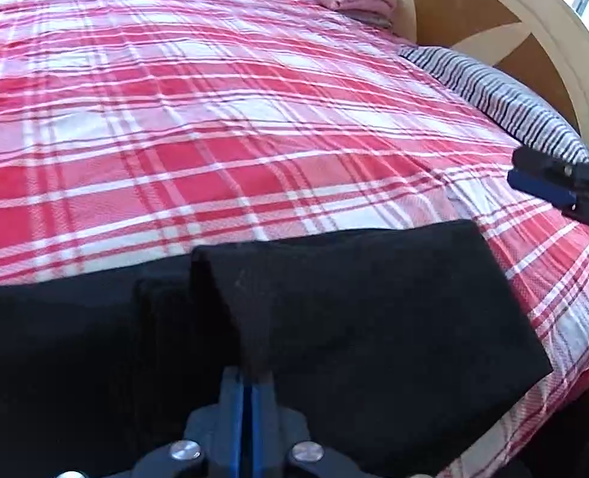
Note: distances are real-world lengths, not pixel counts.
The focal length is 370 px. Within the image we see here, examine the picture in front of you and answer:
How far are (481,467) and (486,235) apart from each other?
206 millimetres

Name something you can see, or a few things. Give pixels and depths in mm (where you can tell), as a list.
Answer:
- black pants (29,355): 116 mm
- headboard (530,12)
- striped pillow (500,96): 780 mm

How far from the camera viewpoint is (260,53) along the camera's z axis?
19.28 inches

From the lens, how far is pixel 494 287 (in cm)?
23.7

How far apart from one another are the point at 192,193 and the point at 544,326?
298mm

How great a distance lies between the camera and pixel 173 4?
0.63 metres

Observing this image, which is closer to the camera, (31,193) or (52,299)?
(52,299)

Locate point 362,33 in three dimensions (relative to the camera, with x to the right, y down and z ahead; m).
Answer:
(0.212, -0.600, 0.944)

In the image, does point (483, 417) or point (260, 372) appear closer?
point (260, 372)

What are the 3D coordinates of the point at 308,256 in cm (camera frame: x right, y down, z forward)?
(0.7, 0.9, 18.3)

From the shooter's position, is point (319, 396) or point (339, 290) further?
point (339, 290)

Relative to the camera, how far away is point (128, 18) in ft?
1.61

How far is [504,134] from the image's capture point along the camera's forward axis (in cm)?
71.8

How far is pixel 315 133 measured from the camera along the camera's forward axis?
0.35 m

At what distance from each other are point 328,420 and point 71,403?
10.8 centimetres

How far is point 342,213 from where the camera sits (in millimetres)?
276

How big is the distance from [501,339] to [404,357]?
0.09 m

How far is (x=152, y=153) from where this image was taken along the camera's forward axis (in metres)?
0.25
